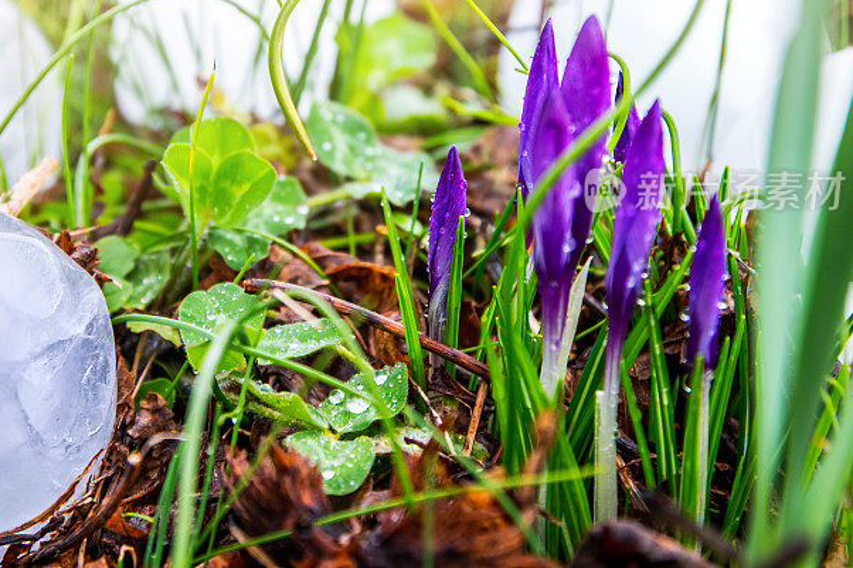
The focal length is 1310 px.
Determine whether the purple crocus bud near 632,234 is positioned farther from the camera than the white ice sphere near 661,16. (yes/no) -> no
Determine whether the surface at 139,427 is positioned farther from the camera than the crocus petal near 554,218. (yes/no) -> yes
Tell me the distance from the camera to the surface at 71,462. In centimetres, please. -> 19.2cm
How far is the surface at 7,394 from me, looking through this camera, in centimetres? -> 18.4cm
